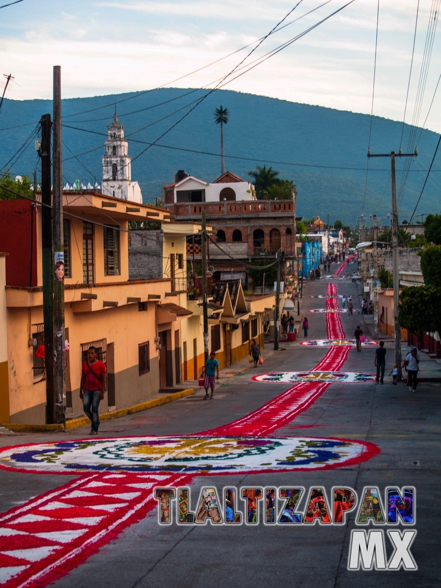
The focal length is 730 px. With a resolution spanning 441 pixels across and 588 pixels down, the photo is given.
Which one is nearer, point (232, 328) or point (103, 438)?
point (103, 438)

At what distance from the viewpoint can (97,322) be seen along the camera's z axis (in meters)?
23.1

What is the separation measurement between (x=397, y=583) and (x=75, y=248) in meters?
18.3

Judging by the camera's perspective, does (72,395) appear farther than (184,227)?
No

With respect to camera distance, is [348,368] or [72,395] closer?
[72,395]

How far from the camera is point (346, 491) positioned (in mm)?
8133

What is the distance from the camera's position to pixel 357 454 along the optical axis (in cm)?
1103

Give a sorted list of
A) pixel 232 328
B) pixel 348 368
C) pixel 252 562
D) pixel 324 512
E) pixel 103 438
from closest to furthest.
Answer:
pixel 252 562 → pixel 324 512 → pixel 103 438 → pixel 348 368 → pixel 232 328

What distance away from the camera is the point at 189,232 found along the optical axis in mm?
35469

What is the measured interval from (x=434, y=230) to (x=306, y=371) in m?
30.2

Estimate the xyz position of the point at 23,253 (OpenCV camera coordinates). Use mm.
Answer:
(-5256, -1075, 19547)

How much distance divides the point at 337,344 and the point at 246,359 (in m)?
8.64

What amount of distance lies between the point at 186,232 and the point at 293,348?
827 inches

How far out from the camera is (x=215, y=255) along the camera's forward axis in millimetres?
79250

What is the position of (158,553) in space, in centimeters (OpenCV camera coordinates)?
(-55, 228, 643)

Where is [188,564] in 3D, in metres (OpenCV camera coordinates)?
(-0.27, 2.27, 6.14)

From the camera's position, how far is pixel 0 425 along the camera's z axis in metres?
15.8

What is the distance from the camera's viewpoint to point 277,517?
7.36 m

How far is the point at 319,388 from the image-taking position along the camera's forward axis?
3017cm

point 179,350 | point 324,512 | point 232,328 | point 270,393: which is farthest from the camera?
point 232,328

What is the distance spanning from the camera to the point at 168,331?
1257 inches

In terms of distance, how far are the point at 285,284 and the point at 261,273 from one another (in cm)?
299

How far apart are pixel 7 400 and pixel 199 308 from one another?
785 inches
